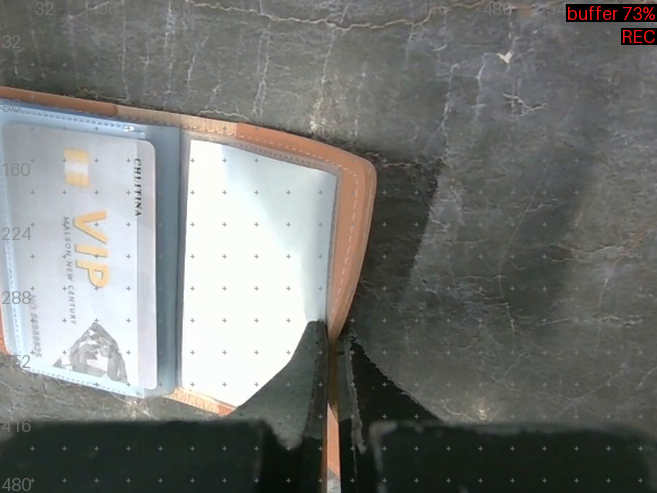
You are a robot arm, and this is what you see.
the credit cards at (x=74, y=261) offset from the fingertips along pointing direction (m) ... 0.028
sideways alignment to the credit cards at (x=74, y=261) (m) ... left: 0.089
